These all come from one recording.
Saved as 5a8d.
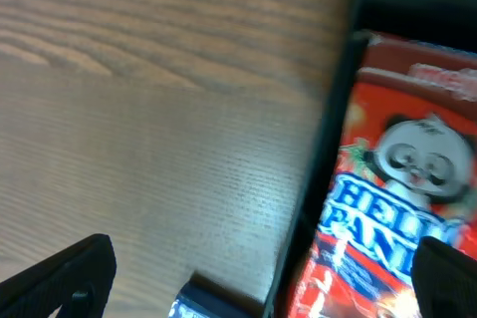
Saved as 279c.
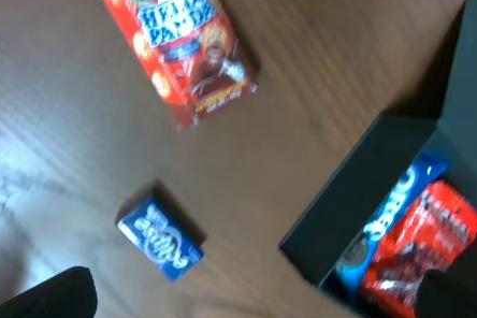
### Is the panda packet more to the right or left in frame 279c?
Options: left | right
left

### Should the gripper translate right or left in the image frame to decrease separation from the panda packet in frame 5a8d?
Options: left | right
right

